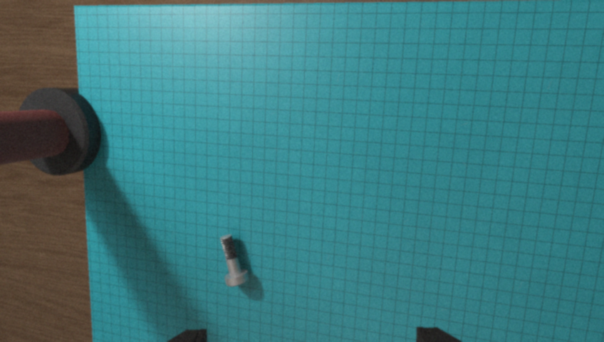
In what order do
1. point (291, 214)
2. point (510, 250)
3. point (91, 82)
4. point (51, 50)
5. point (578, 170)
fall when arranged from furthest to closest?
point (51, 50) > point (91, 82) > point (291, 214) > point (510, 250) > point (578, 170)

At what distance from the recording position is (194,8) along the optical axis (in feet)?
1.280

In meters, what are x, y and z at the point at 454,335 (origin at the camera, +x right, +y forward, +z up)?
(0.136, 0.378, -0.146)

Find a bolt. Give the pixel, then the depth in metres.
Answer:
[233, 263], 0.406 metres

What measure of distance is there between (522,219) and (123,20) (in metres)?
0.402

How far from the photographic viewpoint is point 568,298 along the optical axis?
34.8 cm

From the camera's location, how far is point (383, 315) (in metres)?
0.392

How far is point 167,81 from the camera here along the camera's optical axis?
0.410 m

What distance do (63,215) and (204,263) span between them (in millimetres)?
1263

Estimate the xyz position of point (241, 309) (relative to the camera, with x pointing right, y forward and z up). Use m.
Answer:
(-0.061, 0.431, -0.140)

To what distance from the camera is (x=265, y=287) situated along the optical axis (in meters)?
0.420

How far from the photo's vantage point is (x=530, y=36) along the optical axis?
0.324m

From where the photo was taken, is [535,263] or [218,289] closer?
[535,263]

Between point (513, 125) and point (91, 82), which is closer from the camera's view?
point (513, 125)

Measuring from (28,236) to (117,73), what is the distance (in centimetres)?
140.0

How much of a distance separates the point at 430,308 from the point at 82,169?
0.375 metres

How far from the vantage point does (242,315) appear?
43.2cm

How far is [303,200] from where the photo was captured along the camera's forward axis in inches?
15.51
